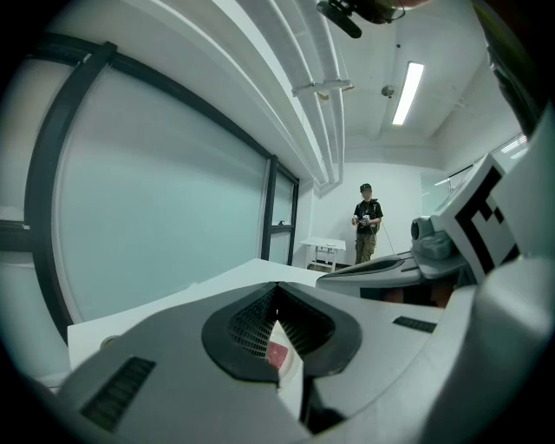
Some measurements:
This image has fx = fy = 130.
The scene depth at pixel (294, 262) is 236.3 cm.
The distance between the camera and pixel (173, 299) comes out to 32.3 cm.
Of the two, pixel (318, 308) and pixel (206, 186), the one nearest the camera is pixel (318, 308).
Seen from the camera, pixel (379, 242) lies at a depth of 256.7 cm.
The distance between the camera and pixel (173, 284) comes out to 67.0 cm.
Pixel (297, 179) has a depth from the camera of 228.8 cm.
The actual distance between pixel (173, 299) and pixel (173, 284) is close to 50.9 cm.
Pixel (297, 179) lies at a distance from pixel (379, 242) of about 238.3 cm.
